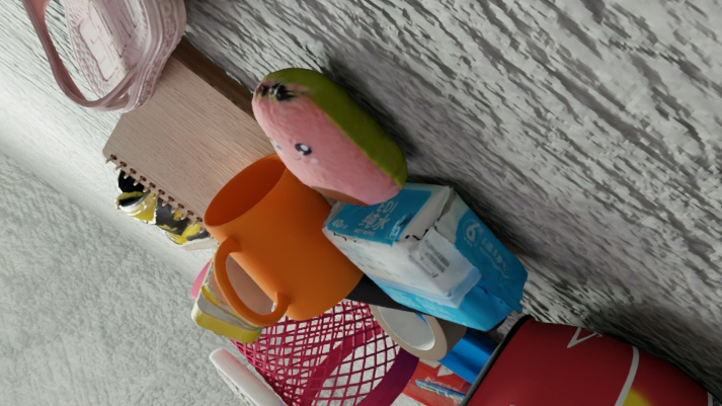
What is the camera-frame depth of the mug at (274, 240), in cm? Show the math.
Edges: (239, 172), (309, 319)
Actual span parallel to the image plane: about 11.6 cm
Span in pixels = sqrt((309 - 239)^2 + (319 - 172)^2) = 163 px
Focal length: about 930 px
Distance = focal length * actual span / span in pixels = 930 * 11.6 / 163 = 66.2 cm
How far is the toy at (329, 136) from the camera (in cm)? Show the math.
Edges: (265, 75), (389, 199)
Actual span parallel to the image plane: about 10.4 cm
Span in pixels = sqrt((389 - 265)^2 + (199 - 75)^2) = 175 px
Distance = focal length * actual span / span in pixels = 930 * 10.4 / 175 = 55.3 cm
